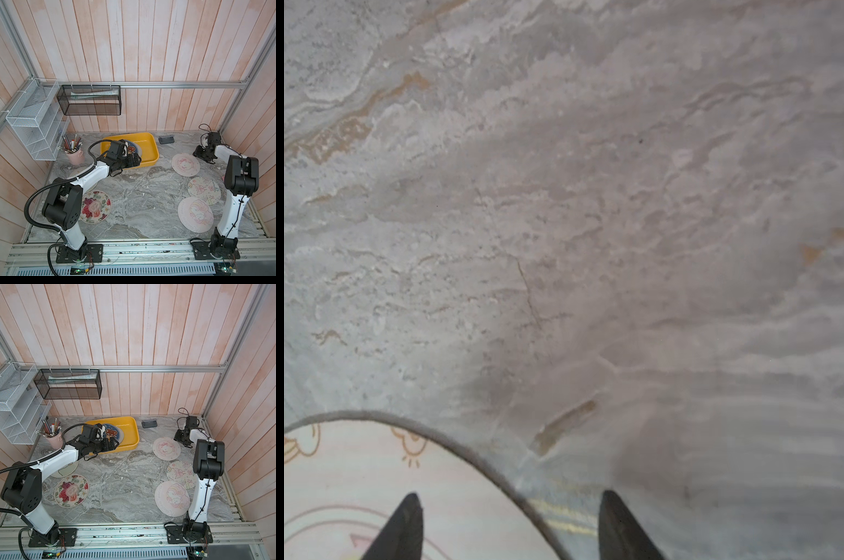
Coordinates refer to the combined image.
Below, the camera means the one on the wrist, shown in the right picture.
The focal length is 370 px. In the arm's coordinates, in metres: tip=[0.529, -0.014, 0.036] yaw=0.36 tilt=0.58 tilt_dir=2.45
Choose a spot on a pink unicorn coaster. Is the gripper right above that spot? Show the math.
Pink unicorn coaster: at (328, 494)
Spot straight below the gripper: (536, 487)
Error right in the picture ≈ -0.078 m
Error up in the picture ≈ -0.012 m
Picture right, in the arm's axes = (cos(yaw), sin(yaw)) = (cos(0.36), sin(0.36)) = (0.936, 0.352)
Picture up, in the arm's axes = (-sin(yaw), cos(yaw)) = (-0.352, 0.936)
Move = error right × picture right + error up × picture up = -0.078 × (0.936, 0.352) + (-0.012) × (-0.352, 0.936) = (-0.069, -0.039) m
Goal = tip + move = (0.529, -0.014) + (-0.069, -0.039) = (0.460, -0.053) m
Length of the move = √((-0.069)² + (-0.039)²) = 0.079 m
Lined up (within 0.02 m)? 0.079 ≥ 0.02, so no
